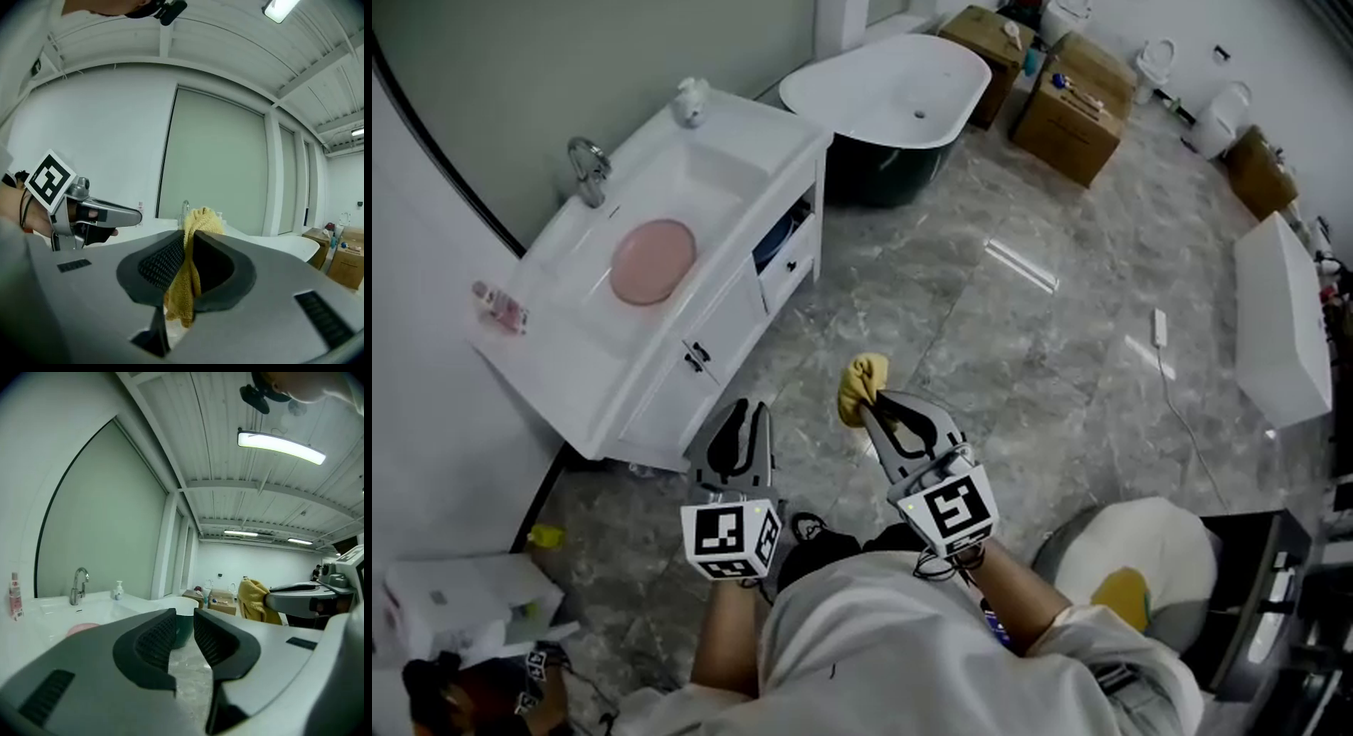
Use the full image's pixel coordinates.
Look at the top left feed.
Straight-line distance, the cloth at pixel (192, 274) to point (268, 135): 83.5 in.
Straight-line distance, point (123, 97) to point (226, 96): 58.2 in.
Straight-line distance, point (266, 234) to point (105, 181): 87.0 in.
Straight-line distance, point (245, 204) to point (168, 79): 79.5 in.
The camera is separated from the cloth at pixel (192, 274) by 3.5 in.
